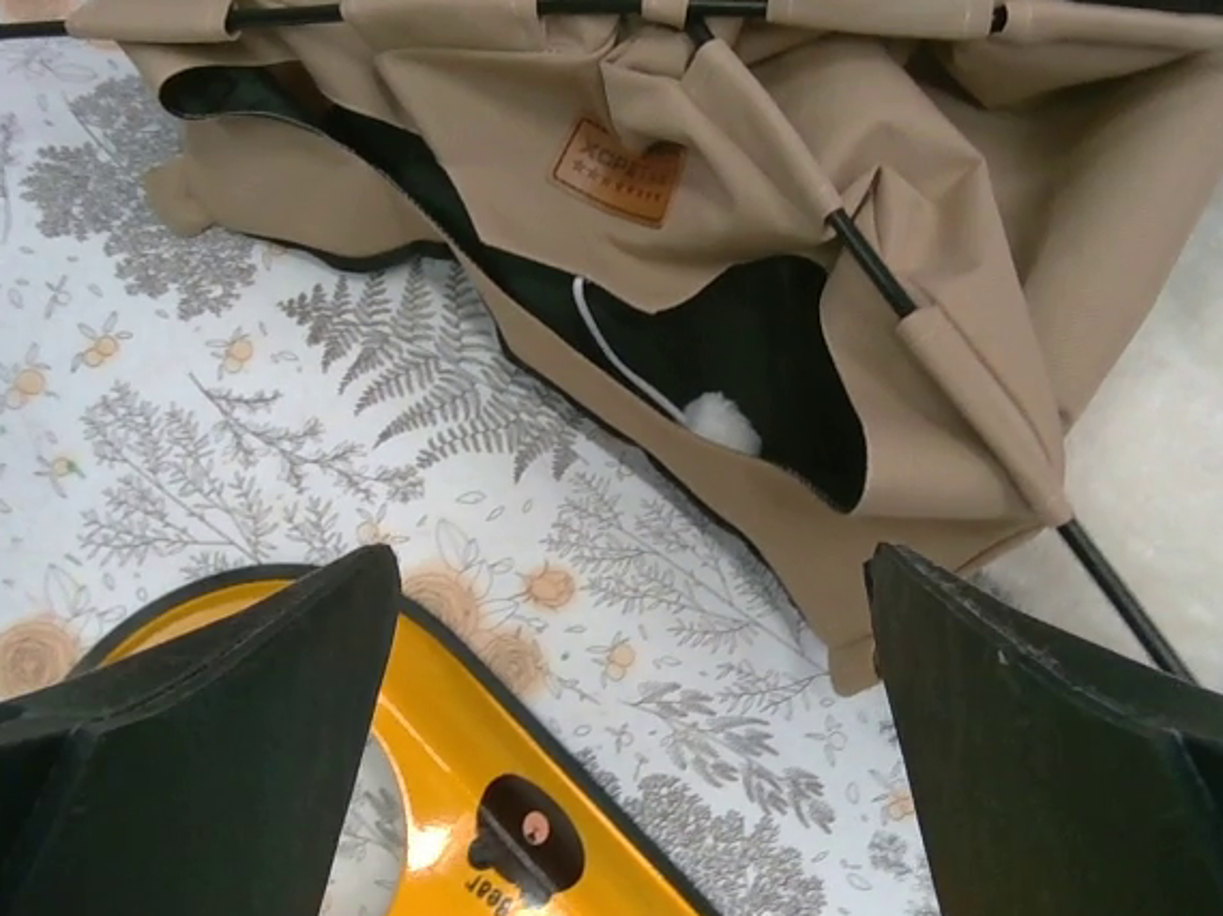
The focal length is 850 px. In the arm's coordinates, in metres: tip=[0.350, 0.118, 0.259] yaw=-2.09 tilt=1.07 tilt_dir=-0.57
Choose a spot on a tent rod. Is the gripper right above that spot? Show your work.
Tent rod: pixel (623, 5)
Going straight down, the gripper lands at: (593, 599)
Error right in the picture ~ 0.004 m
Error up in the picture ~ 0.188 m
Picture right, in the arm's axes = (cos(yaw), sin(yaw)) = (cos(-2.09), sin(-2.09)) = (-0.496, -0.868)
Picture up, in the arm's axes = (-sin(yaw), cos(yaw)) = (0.868, -0.496)
Move = error right * picture right + error up * picture up = 0.004 * (-0.496, -0.868) + 0.188 * (0.868, -0.496) = (0.161, -0.097) m
New position = tip + move = (0.350, 0.118) + (0.161, -0.097) = (0.511, 0.021) m
Distance to move = sqrt(0.161**2 + (-0.097)**2) = 0.188 m
Lined up (within 0.02 m)? 0.188 >= 0.02, so no
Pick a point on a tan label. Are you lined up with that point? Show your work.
Tan label: pixel (627, 183)
Going straight down, the gripper lands at: (593, 599)
Error right in the picture ~ 0.010 m
Error up in the picture ~ 0.159 m
Picture right, in the arm's axes = (cos(yaw), sin(yaw)) = (cos(-2.09), sin(-2.09)) = (-0.496, -0.868)
Picture up, in the arm's axes = (-sin(yaw), cos(yaw)) = (0.868, -0.496)
Move = error right * picture right + error up * picture up = 0.010 * (-0.496, -0.868) + 0.159 * (0.868, -0.496) = (0.133, -0.088) m
New position = tip + move = (0.350, 0.118) + (0.133, -0.088) = (0.483, 0.030) m
Distance to move = sqrt(0.133**2 + (-0.088)**2) = 0.159 m
Lined up (within 0.02 m)? 0.159 >= 0.02, so no
